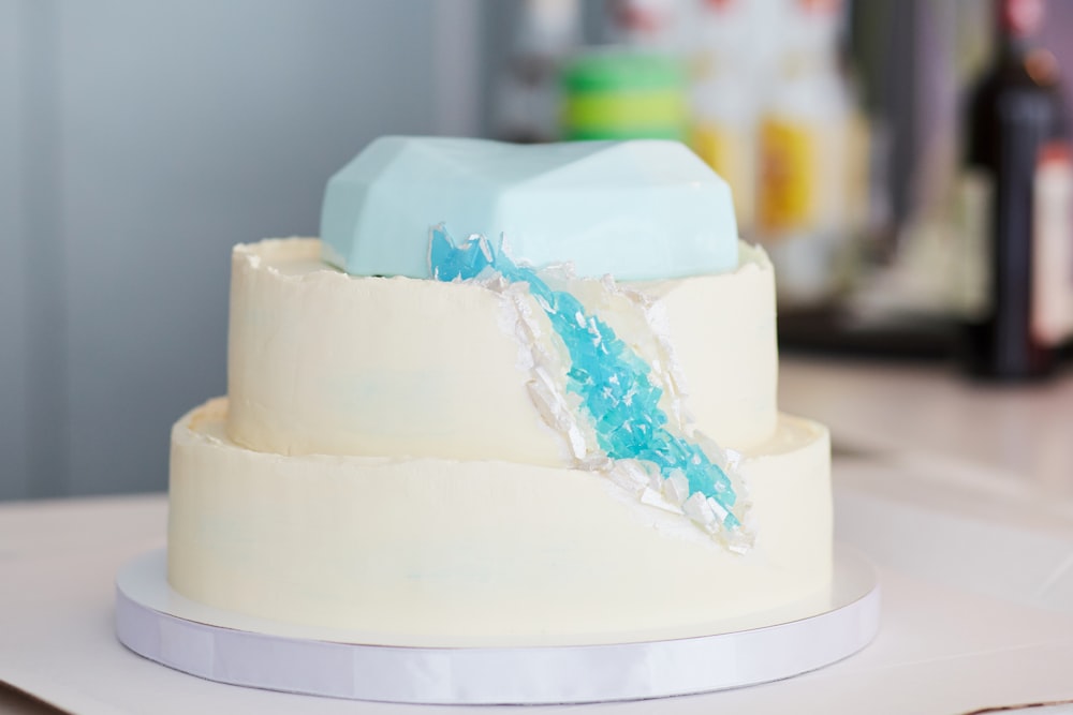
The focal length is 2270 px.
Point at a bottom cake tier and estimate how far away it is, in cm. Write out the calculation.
Location: (479, 544)
Endpoints: (173, 533), (827, 554)
Size in the image = sqrt((827 - 173)^2 + (554 - 533)^2) = 654 px
Actual size: about 25.5 cm
Distance from the camera = focal length * actual size / size in the image = 2270 * 25.5 / 654 = 88.5 cm
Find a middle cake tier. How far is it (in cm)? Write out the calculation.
Location: (471, 358)
Endpoints: (231, 362), (776, 354)
Size in the image = sqrt((776 - 231)^2 + (362 - 354)^2) = 545 px
Actual size: about 21.6 cm
Distance from the camera = focal length * actual size / size in the image = 2270 * 21.6 / 545 = 90.0 cm
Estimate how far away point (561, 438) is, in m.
0.888
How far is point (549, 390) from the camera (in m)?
0.885
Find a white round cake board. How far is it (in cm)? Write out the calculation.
Location: (491, 665)
Endpoints: (121, 638), (867, 643)
Size in the image = sqrt((867 - 121)^2 + (643 - 638)^2) = 746 px
Actual size: about 28.5 cm
Distance from the camera = focal length * actual size / size in the image = 2270 * 28.5 / 746 = 86.7 cm
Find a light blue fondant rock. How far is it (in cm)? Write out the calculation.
Location: (533, 207)
Endpoints: (324, 200), (733, 210)
Size in the image = sqrt((733 - 324)^2 + (210 - 200)^2) = 409 px
Actual size: about 16.6 cm
Distance from the camera = focal length * actual size / size in the image = 2270 * 16.6 / 409 = 92.1 cm
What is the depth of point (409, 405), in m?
0.892
